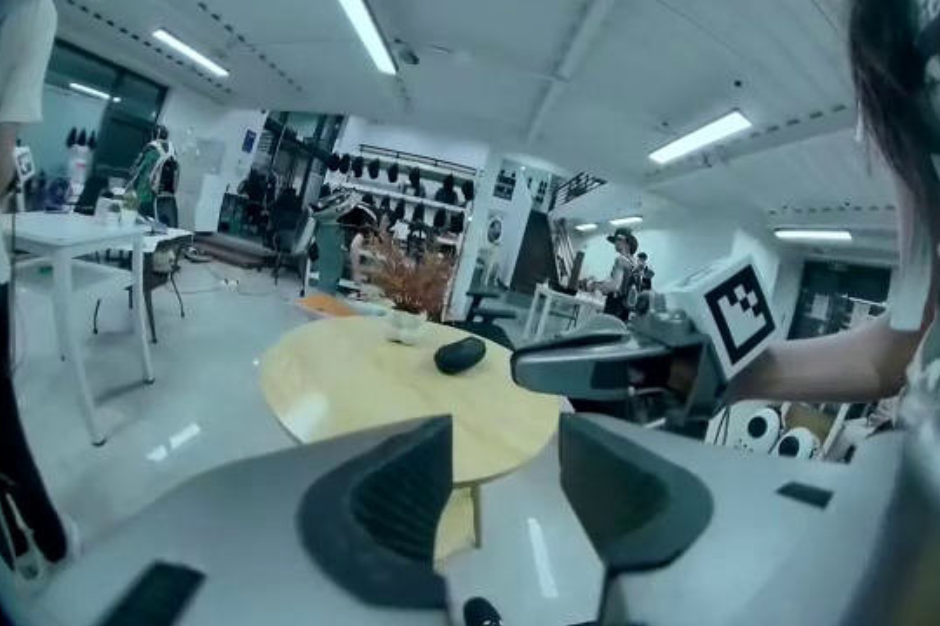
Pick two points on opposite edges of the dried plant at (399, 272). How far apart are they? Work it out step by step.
Actual size: about 16.9 cm
Edges: (374, 265), (445, 287)
Size in pixels = sqrt((445 - 374)^2 + (287 - 265)^2) = 74 px
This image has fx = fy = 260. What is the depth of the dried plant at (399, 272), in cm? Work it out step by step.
Depth = focal length * actual size / size in pixels = 260 * 16.9 / 74 = 59.4 cm
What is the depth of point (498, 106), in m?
3.010
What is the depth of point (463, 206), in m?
3.157
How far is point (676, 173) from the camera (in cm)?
305.2
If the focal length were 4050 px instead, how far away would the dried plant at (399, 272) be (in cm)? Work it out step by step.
Depth = focal length * actual size / size in pixels = 4050 * 16.9 / 74 = 924.9 cm
